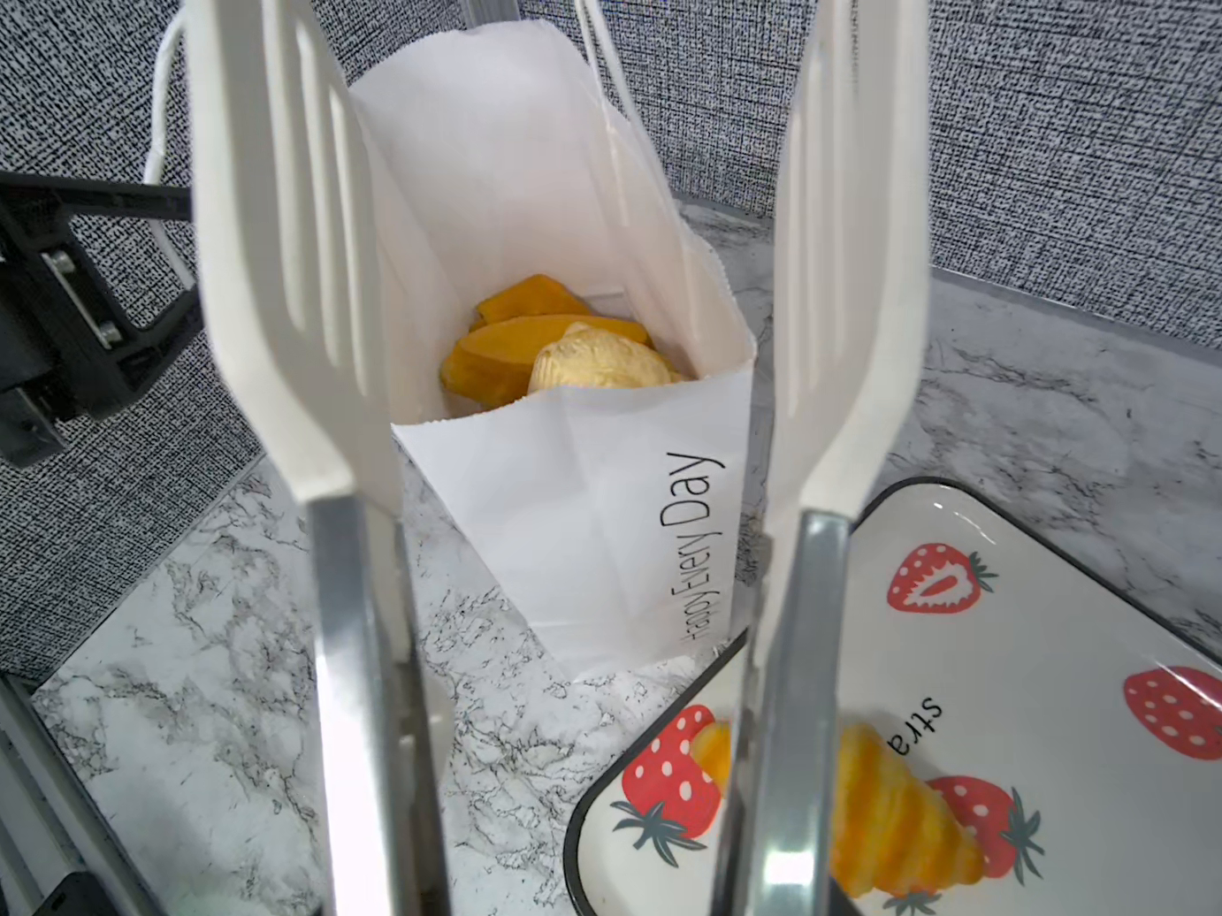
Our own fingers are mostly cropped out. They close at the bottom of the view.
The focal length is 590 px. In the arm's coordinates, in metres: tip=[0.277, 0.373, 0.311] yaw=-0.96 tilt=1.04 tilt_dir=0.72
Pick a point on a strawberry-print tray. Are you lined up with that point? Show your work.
Strawberry-print tray: at (1054, 872)
Going straight down, the gripper lands at: (697, 907)
Gap right in the image: about 0.189 m
Gap up in the image: about 0.017 m
Image right, in the arm's axes = (cos(yaw), sin(yaw)) = (cos(-0.96), sin(-0.96)) = (0.574, -0.819)
Image up, in the arm's axes = (-sin(yaw), cos(yaw)) = (0.819, 0.574)
Move = gap right * image right + gap up * image up = 0.189 * (0.574, -0.819) + 0.017 * (0.819, 0.574) = (0.122, -0.145) m
New position = tip + move = (0.277, 0.373) + (0.122, -0.145) = (0.399, 0.228) m
Distance to move = sqrt(0.122^2 + (-0.145)^2) = 0.189 m
Lined up (within 0.02 m)? 0.189 >= 0.02, so no
